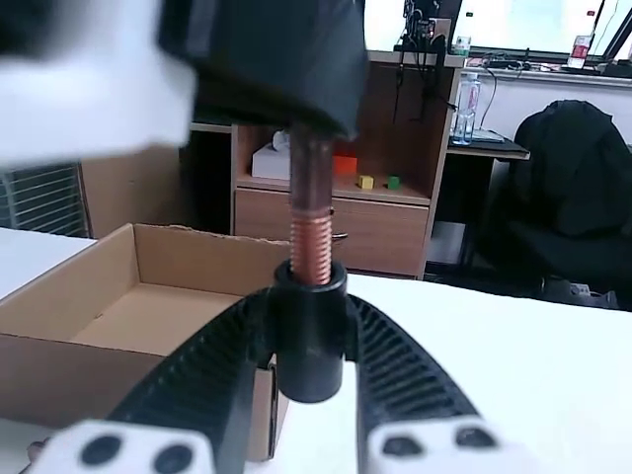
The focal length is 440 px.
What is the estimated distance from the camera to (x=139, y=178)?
4.467ft

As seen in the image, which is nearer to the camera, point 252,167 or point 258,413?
point 258,413

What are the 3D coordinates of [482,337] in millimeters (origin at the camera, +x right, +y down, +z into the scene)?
(119, 76, 338)

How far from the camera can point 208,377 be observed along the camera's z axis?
94 millimetres

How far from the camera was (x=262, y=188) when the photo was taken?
1.166 m

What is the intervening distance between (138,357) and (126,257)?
0.529 feet

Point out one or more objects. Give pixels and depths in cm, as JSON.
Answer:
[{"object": "black sleeve", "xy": [308, 337], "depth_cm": 11.8}]

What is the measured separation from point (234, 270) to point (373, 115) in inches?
43.08

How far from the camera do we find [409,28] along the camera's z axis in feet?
3.271

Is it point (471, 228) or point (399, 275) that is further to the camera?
point (471, 228)

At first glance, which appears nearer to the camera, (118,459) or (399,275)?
(118,459)

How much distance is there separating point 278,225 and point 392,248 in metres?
0.308

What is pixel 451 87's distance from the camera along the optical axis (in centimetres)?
103.2

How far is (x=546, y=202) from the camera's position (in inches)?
65.41

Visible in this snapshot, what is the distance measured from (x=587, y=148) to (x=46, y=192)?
1739mm

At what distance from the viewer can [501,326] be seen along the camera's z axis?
355 millimetres

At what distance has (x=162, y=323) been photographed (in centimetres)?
31.5

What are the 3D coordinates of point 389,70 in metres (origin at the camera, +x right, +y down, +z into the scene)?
(0.187, -0.484, 1.295)
